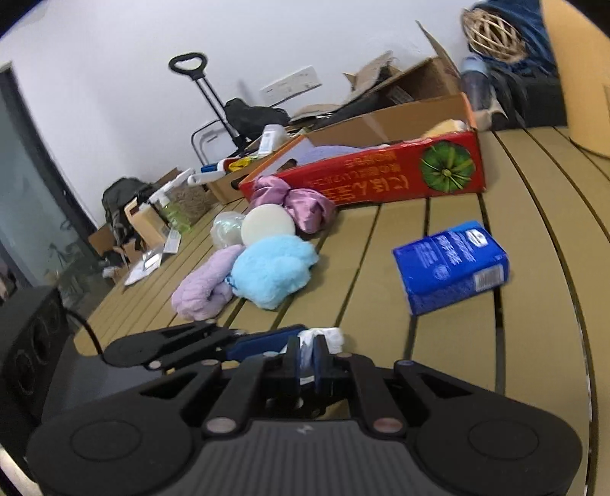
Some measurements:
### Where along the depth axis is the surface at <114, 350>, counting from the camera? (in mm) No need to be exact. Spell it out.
one hundred fifty millimetres

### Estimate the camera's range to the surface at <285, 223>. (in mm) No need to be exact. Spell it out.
two hundred ninety-eight millimetres

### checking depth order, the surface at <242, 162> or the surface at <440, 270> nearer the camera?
the surface at <440, 270>

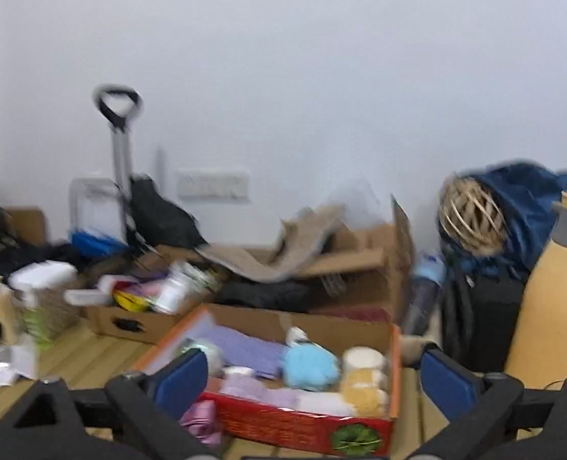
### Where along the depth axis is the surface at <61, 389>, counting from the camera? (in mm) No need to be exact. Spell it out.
seventy-nine millimetres

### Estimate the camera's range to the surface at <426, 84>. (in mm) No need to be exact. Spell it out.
nine hundred seventy millimetres

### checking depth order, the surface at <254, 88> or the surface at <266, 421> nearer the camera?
the surface at <266, 421>

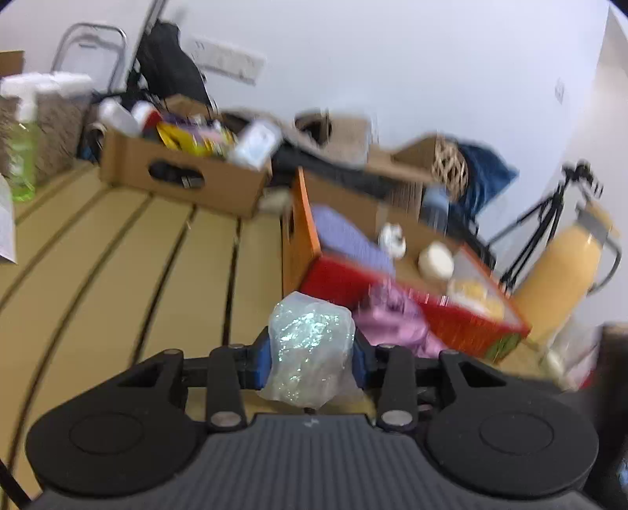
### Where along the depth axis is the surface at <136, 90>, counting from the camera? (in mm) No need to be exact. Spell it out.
four hundred eighty-three millimetres

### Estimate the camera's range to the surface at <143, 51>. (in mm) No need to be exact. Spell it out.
four hundred sixty-eight millimetres

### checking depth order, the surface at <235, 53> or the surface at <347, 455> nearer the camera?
the surface at <347, 455>

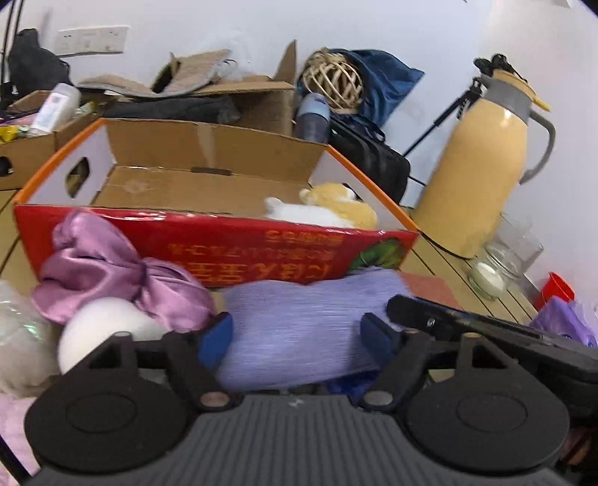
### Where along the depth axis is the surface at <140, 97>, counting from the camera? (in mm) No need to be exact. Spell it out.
three hundred thirty-four millimetres

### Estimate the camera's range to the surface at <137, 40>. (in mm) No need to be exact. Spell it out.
five hundred forty-four millimetres

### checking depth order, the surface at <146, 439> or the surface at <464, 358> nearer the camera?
the surface at <146, 439>

